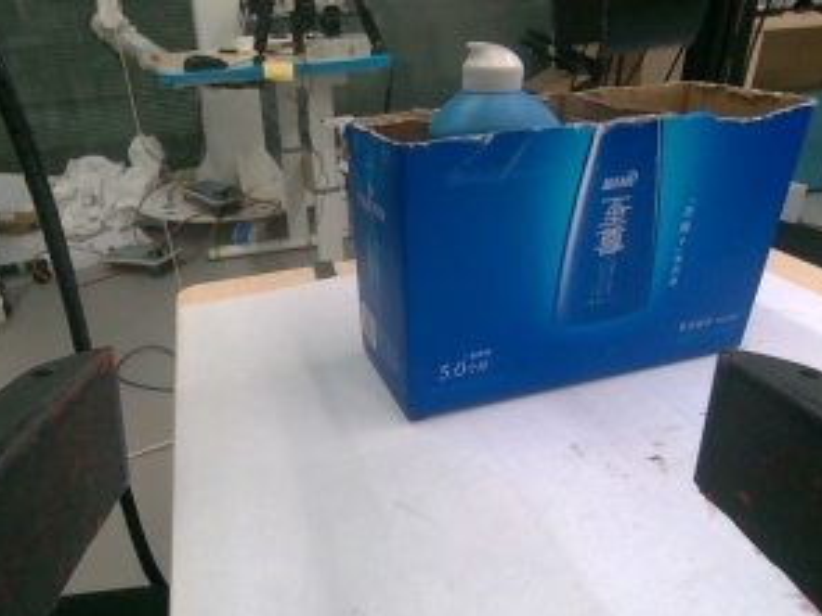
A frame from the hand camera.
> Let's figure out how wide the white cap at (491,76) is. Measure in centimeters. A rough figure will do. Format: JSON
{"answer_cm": 4}
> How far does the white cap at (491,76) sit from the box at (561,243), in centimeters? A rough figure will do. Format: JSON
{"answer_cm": 13}
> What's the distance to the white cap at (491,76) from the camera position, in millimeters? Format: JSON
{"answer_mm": 432}
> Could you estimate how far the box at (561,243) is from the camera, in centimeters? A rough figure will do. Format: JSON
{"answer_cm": 42}
